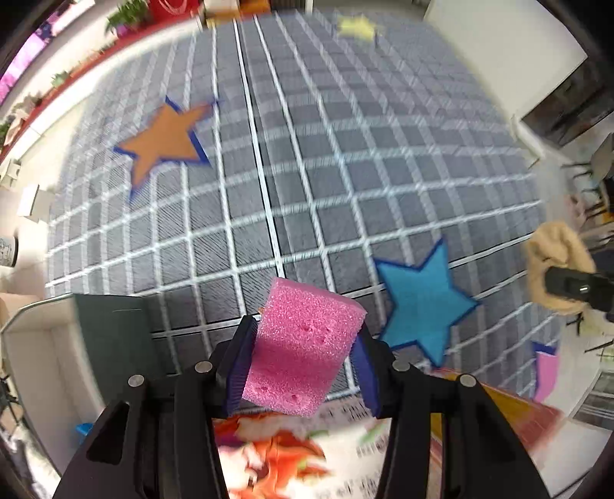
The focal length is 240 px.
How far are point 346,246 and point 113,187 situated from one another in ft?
0.692

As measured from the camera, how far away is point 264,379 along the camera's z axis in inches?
3.99

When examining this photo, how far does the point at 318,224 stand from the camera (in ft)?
0.515

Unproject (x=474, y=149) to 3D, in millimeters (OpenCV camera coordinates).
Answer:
(165, -108, 163)

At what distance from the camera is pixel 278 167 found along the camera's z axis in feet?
0.508

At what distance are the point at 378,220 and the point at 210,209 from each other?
4.70 inches

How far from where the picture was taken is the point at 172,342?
16.1 centimetres

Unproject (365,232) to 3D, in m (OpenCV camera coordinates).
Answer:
(0.043, -0.020, 0.159)

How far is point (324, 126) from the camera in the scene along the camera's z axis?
15.5 cm

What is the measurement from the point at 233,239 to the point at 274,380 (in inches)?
3.85

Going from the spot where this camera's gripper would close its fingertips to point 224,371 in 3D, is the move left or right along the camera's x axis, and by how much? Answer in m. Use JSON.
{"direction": "left", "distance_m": 0.026}

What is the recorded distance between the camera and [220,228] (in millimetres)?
158

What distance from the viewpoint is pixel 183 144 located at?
0.507 ft

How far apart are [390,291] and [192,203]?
6.26 inches

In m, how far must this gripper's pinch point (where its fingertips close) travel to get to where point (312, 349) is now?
0.032

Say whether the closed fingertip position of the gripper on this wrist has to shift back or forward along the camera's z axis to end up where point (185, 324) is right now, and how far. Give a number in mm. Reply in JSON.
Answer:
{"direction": "forward", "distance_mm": 32}

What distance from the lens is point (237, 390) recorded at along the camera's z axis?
2.94 inches

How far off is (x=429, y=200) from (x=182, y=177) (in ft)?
0.630

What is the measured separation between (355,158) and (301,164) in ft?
0.130

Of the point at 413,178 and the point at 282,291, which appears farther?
the point at 413,178

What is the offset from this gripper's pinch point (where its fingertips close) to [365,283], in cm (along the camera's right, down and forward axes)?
(4.4, -2.0, 3.1)

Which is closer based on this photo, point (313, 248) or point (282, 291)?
point (282, 291)

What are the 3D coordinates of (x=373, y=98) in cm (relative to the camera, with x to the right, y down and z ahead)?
(5.9, -13.7, 15.7)

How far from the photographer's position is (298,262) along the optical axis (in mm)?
158

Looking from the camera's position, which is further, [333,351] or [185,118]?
[185,118]
